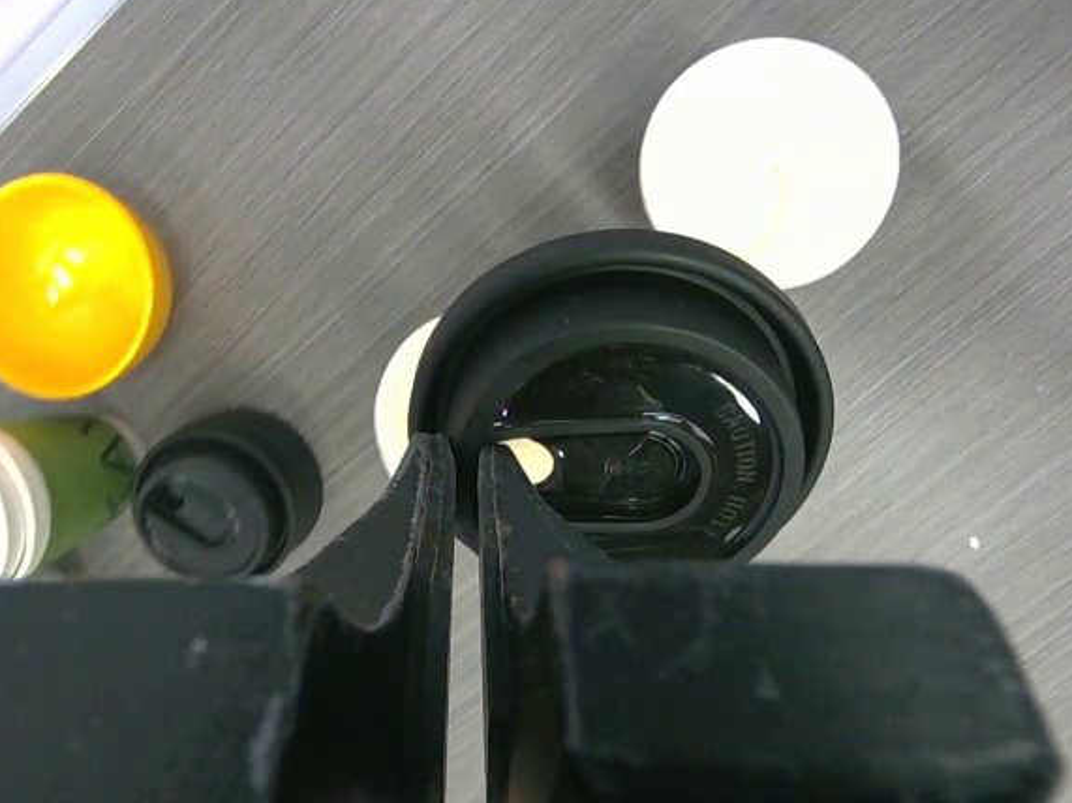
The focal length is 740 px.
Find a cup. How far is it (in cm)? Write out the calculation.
Position in the image: (226, 494)
Endpoints: (134, 493), (321, 493)
Size in pixels = 321 - 134 = 187 px
Real size: about 9.3 cm
Distance = focal length * real size / size in pixels = 740 * 9.3 / 187 = 36.8 cm
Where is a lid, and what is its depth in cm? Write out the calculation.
Position in the image: (772, 137)
Endpoints: (661, 100), (889, 207)
Size in pixels = sqrt((889 - 661)^2 + (207 - 100)^2) = 252 px
Real size: about 8.8 cm
Distance = focal length * real size / size in pixels = 740 * 8.8 / 252 = 25.8 cm
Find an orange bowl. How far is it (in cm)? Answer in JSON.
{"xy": [59, 286], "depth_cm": 40.1}
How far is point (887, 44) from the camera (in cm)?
35.2
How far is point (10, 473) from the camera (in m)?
0.320
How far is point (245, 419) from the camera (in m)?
0.396
